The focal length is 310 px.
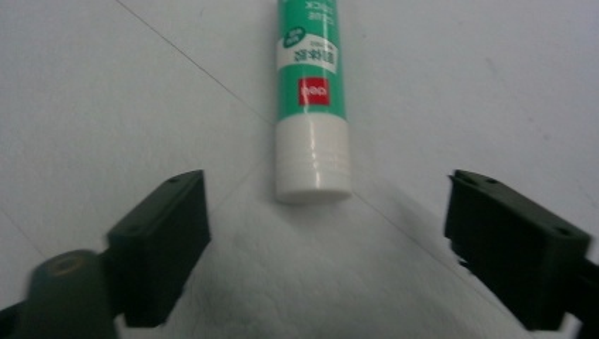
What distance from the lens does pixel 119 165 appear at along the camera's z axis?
120 millimetres

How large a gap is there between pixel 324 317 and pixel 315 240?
0.026 metres

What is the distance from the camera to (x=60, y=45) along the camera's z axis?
0.444ft

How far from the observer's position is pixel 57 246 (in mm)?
112

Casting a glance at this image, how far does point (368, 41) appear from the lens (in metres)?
0.138

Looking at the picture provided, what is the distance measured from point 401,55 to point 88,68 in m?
0.138

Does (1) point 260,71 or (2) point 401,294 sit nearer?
(2) point 401,294

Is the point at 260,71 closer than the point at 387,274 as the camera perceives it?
No

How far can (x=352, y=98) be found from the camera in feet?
0.427

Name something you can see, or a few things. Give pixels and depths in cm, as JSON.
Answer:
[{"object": "glue stick", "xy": [311, 99], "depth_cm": 10.2}]

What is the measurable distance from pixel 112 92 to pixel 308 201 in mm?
96

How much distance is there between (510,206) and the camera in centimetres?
6.9

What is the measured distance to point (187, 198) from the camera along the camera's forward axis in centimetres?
7.8

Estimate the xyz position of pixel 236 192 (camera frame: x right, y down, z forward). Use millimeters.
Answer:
(-24, 9, 118)

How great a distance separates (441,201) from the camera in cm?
11.9

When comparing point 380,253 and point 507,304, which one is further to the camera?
point 380,253

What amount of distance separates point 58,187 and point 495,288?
15.0cm

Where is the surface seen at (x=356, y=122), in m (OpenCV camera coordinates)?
(0.024, -0.020, 0.127)
